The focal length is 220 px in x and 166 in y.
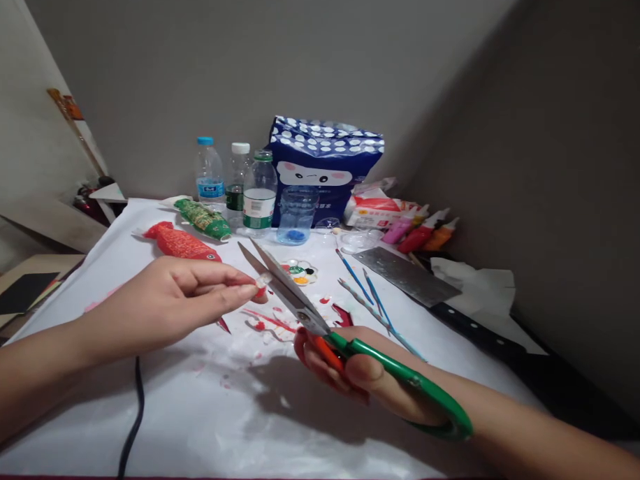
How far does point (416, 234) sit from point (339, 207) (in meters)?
0.172

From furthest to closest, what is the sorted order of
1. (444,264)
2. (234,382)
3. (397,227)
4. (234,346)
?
(397,227) > (444,264) > (234,346) > (234,382)

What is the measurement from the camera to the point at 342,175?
1.489 ft

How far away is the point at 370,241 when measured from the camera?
21.94 inches

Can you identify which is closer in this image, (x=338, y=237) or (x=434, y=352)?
(x=434, y=352)

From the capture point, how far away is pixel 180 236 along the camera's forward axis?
0.332 meters

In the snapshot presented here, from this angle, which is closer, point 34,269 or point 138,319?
point 138,319

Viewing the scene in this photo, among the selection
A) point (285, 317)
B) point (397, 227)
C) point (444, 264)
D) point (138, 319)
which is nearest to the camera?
point (138, 319)

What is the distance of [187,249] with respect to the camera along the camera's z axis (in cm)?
30.8

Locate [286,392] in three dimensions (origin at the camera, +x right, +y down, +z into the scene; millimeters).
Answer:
(-36, 217, 228)

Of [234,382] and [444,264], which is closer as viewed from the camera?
[234,382]

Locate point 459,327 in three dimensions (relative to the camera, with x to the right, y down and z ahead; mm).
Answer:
(188, 165, 374)

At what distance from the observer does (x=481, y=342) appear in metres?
0.358

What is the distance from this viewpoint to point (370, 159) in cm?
43.9

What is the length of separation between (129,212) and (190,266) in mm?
540

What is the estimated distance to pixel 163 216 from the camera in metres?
0.470

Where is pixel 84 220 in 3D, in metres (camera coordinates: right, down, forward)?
(-1.817, -0.212, 1.293)

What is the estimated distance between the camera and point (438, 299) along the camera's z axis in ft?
1.385

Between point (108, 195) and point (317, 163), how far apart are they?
175.9 centimetres

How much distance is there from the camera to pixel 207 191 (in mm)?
478

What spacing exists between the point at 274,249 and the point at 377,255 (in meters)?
0.216

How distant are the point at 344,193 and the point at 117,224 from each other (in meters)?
0.554

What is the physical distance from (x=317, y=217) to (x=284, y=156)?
192mm
